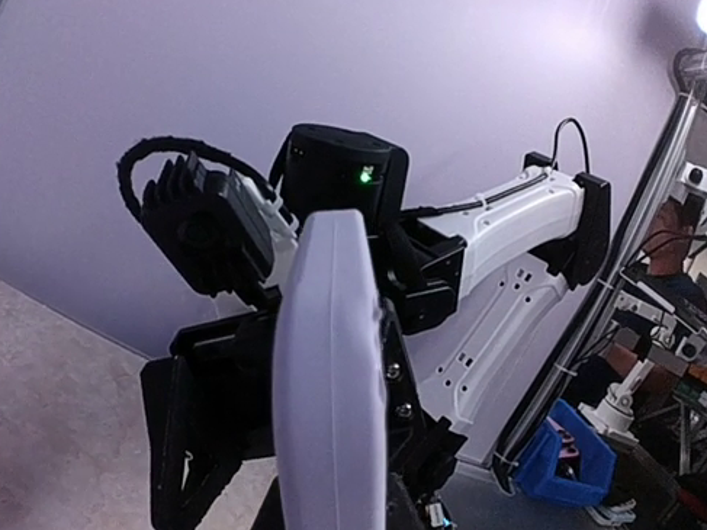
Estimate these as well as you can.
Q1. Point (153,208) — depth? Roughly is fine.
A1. 17 cm.

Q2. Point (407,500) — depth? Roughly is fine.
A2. 8 cm.

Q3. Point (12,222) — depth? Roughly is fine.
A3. 64 cm.

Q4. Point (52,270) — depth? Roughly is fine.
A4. 67 cm.

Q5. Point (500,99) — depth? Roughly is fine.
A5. 67 cm.

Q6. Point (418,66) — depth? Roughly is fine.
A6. 65 cm.

